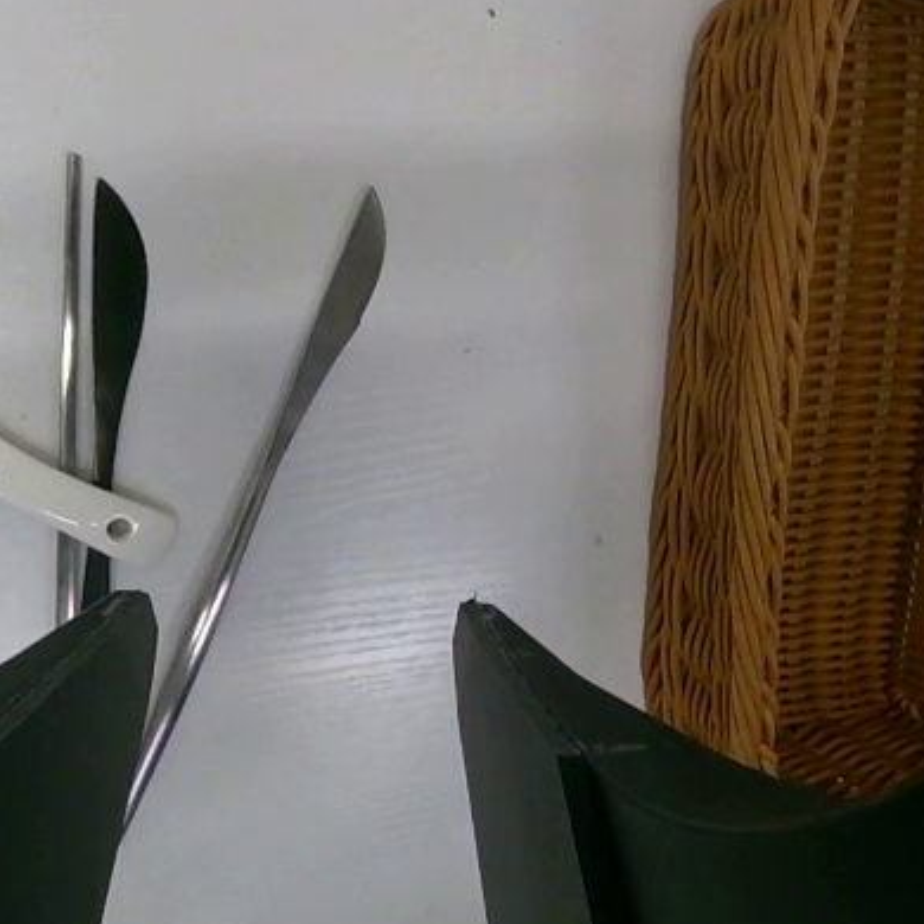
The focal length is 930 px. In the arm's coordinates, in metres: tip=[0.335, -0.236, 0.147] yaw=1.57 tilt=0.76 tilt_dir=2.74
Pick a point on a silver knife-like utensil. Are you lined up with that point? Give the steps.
Silver knife-like utensil: pixel (335, 321)
Going straight down, the gripper lands at: (153, 485)
Offset right in the image ≈ 0.055 m
Offset up in the image ≈ 0.048 m
Image right, in the arm's axes = (cos(yaw), sin(yaw)) = (cos(1.57), sin(1.57)) = (0.001, 1.000)
Image up, in the arm's axes = (-sin(yaw), cos(yaw)) = (-1.000, 0.001)
Move = offset right × image right + offset up × image up = 0.055 × (0.001, 1.000) + 0.048 × (-1.000, 0.001) = (-0.048, 0.055) m
Target = tip + move = (0.335, -0.236) + (-0.048, 0.055) = (0.287, -0.181) m
Length of the move = √((-0.048)² + 0.055²) = 0.073 m
Lined up (within 0.02 m)? 0.073 ≥ 0.02, so no
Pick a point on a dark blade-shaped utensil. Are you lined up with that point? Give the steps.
Dark blade-shaped utensil: pixel (117, 292)
Going straight down, the gripper lands at: (153, 485)
Offset right in the image ≈ -0.009 m
Offset up in the image ≈ 0.055 m
Image right, in the arm's axes = (cos(yaw), sin(yaw)) = (cos(1.57), sin(1.57)) = (0.001, 1.000)
Image up, in the arm's axes = (-sin(yaw), cos(yaw)) = (-1.000, 0.001)
Move = offset right × image right + offset up × image up = -0.009 × (0.001, 1.000) + 0.055 × (-1.000, 0.001) = (-0.055, -0.009) m
Target = tip + move = (0.335, -0.236) + (-0.055, -0.009) = (0.280, -0.245) m
Length of the move = √((-0.055)² + (-0.009)²) = 0.056 m
Lined up (within 0.02 m)? 0.056 ≥ 0.02, so no
